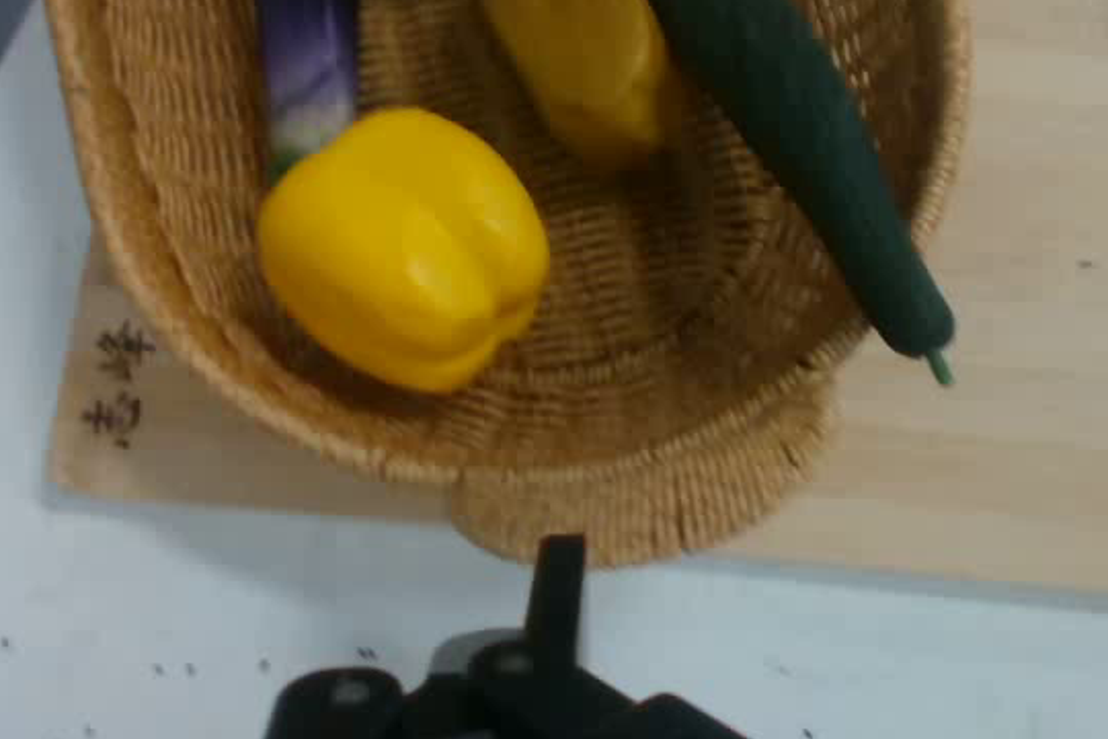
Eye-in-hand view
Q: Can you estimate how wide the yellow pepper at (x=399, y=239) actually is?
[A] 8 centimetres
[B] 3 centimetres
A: [A] 8 centimetres
